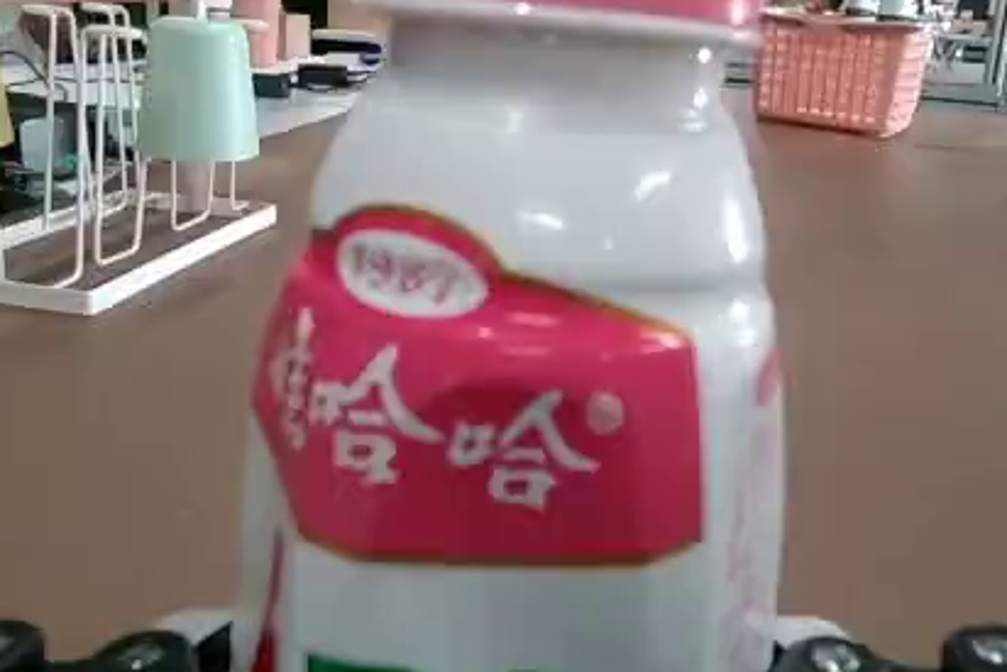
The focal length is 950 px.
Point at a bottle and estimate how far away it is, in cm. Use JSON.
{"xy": [509, 504], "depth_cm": 7.8}
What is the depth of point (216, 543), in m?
0.338
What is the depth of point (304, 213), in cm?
77.5
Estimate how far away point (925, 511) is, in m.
0.392
